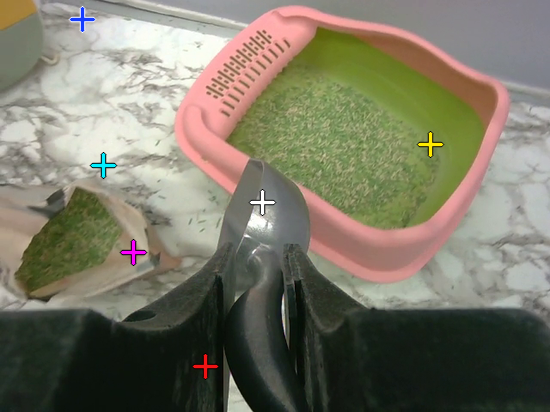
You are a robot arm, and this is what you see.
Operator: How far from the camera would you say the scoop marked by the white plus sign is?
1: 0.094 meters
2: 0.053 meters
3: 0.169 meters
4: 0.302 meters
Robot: 3
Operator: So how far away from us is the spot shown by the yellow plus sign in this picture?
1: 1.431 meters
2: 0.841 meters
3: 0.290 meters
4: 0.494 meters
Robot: 4
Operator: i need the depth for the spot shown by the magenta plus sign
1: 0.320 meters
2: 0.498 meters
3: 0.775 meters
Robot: 1
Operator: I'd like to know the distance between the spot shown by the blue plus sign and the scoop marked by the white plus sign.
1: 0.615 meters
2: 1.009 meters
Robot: 1
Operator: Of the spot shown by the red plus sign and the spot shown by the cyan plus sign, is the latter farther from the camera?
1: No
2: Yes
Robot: 2
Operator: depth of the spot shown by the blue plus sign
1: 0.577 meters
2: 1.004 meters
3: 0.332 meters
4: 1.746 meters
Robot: 1
